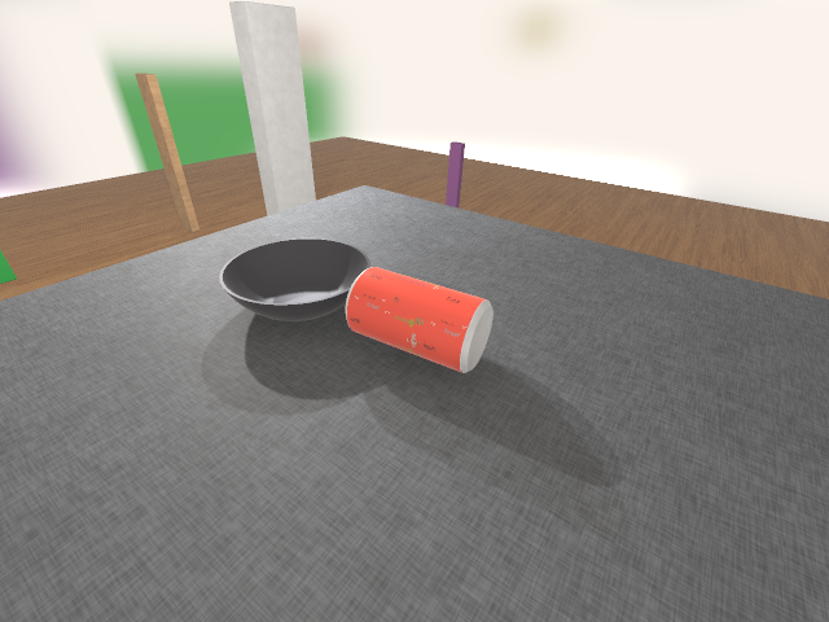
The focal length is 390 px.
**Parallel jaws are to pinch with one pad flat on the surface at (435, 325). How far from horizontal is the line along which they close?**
34°

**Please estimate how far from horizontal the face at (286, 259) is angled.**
54°

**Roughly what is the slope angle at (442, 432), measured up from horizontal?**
0°

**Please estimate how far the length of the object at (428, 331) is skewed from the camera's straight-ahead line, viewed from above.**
62°

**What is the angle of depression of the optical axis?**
33°

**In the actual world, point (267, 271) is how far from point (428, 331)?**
9 inches

